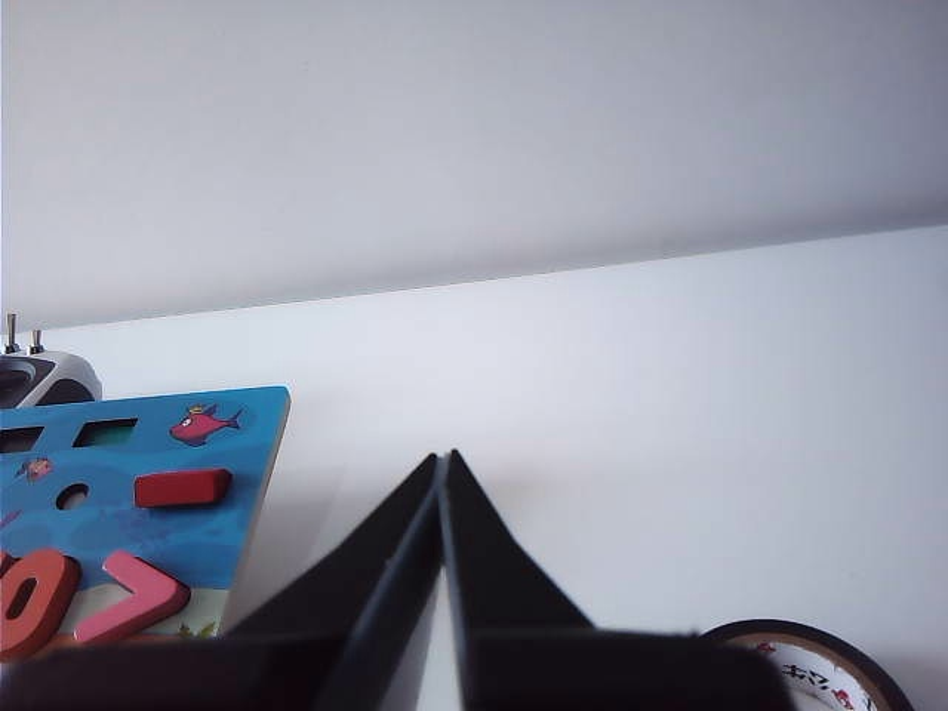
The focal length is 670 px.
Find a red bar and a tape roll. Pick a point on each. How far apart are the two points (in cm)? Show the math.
Red bar: pixel (188, 488), depth ≈ 24.5 cm
Tape roll: pixel (827, 673), depth ≈ 18.2 cm
Gap in the image plane ≈ 20.3 cm
Depth gap = 24.5 - 18.2 = 6.3 cm
Straight-line distance = √(gap in the image plane² + depth gap²) = √(20.3² + 6.3²) = 21.3 cm
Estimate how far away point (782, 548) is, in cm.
24.8
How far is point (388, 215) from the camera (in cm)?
53.5
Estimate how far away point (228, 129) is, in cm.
50.7
